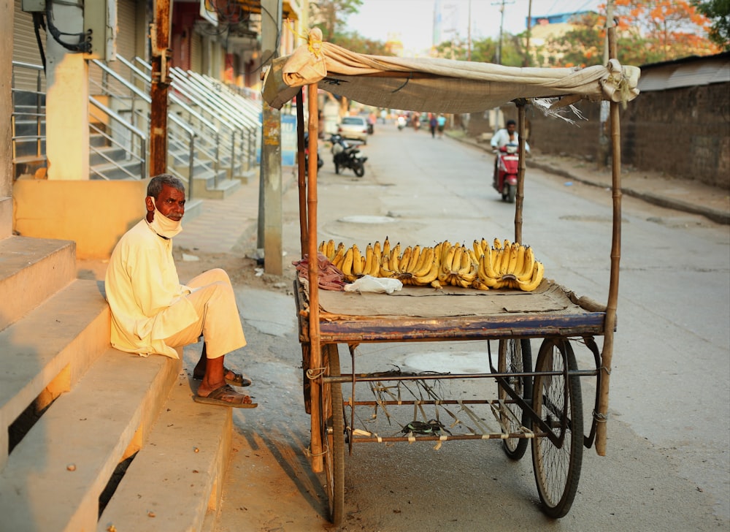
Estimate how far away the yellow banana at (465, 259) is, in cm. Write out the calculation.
Edge pixels: (463, 245), (460, 275)
Real span ≈ 18.7 cm
Span in the image = √((463 − 460)² + (275 − 245)²) = 30 px
Focal length ≈ 790 px
Depth = focal length × real span / span in the image = 790 × 18.7 / 30 = 492.4 cm
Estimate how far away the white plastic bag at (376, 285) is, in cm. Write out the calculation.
Edge pixels: (345, 284), (402, 287)
Real span ≈ 32.7 cm
Span in the image = √((402 − 345)² + (287 − 284)²) = 57 px
Depth = focal length × real span / span in the image = 790 × 32.7 / 57 = 453.2 cm
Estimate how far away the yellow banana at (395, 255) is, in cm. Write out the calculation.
Edge pixels: (397, 242), (394, 272)
Real span ≈ 19.3 cm
Span in the image = √((397 − 394)² + (272 − 242)²) = 30 px
Depth = focal length × real span / span in the image = 790 × 19.3 / 30 = 508.2 cm
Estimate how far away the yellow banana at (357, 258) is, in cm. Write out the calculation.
Edge pixels: (356, 245), (356, 276)
Real span ≈ 19.6 cm
Span in the image = 276 − 245 = 31 px
Depth = focal length × real span / span in the image = 790 × 19.6 / 31 = 499.5 cm
